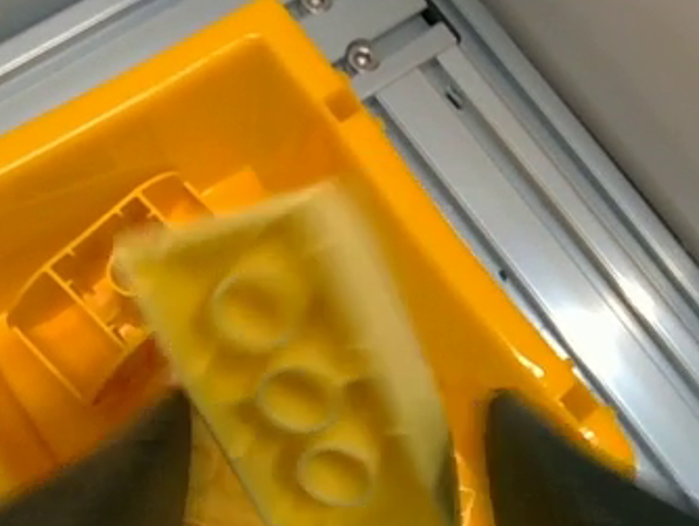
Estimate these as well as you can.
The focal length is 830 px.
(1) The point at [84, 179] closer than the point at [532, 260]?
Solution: yes
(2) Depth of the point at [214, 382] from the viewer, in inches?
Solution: 5.1 inches
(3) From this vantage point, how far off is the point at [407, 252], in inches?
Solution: 8.3 inches
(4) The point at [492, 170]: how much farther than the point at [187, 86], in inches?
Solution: 3.9 inches
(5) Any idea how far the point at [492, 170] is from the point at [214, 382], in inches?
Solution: 8.2 inches
